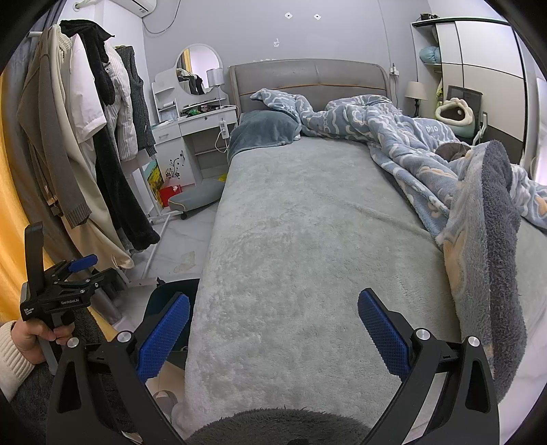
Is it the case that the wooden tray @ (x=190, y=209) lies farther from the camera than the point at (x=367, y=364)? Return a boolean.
No wooden tray in view.
Find the grey bed sheet and give the pixel.
(x=301, y=239)
Tell me how far into the scene the point at (x=264, y=258) sits, measured from the camera. Answer in cm.
36.2
Which has the lower depth value, the point at (x=363, y=189) or the point at (x=367, y=376)?
point at (x=367, y=376)
Find the white dressing table. Give the pixel, then the depth in cm.
(x=195, y=129), 149.3cm
